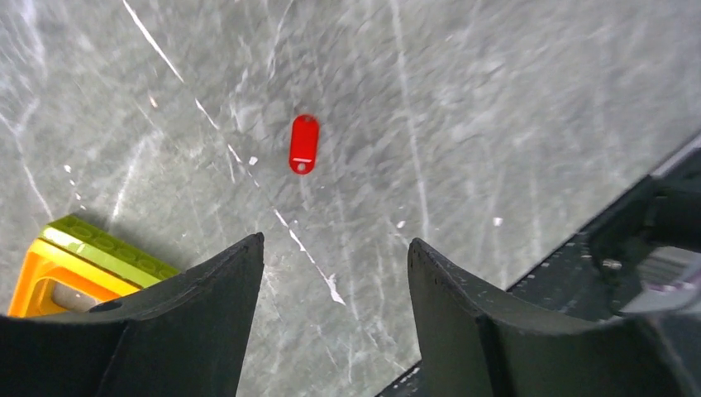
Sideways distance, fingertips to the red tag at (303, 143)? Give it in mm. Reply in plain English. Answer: Roughly 33 millimeters to the left for the red tag at (303, 143).
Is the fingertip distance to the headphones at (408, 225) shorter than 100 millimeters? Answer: This photo doesn't show any headphones.
